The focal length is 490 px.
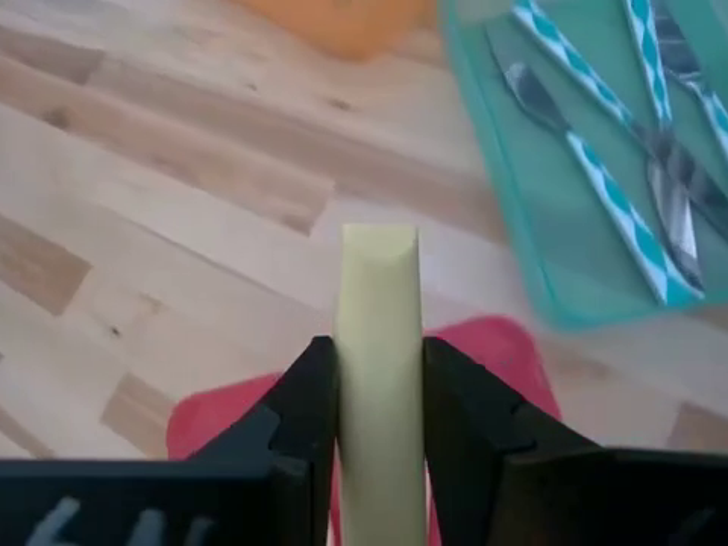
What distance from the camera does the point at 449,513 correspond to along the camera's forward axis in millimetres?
82

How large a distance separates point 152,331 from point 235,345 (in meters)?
0.065

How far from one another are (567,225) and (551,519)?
0.958 ft

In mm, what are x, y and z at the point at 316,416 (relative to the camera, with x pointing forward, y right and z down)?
(70, -7, 21)

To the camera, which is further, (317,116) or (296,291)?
(317,116)

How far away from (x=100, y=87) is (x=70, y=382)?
10.16 inches

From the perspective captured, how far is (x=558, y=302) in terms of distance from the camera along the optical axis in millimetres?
306

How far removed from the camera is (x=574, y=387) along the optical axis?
29.0cm

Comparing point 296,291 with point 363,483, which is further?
point 296,291

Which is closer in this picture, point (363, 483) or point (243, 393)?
point (363, 483)

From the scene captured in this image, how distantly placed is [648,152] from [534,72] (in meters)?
0.093

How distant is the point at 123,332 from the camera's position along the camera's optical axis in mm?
339

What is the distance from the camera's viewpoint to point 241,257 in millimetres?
345

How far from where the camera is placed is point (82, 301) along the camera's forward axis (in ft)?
1.155

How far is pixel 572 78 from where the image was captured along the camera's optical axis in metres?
0.351

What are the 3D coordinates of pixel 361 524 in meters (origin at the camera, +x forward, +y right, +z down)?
(0.094, -0.001, 0.048)

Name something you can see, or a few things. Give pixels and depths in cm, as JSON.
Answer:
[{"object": "pale yellow-handled utensil", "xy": [379, 328], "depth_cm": 9.8}]

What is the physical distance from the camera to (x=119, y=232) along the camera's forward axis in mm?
366
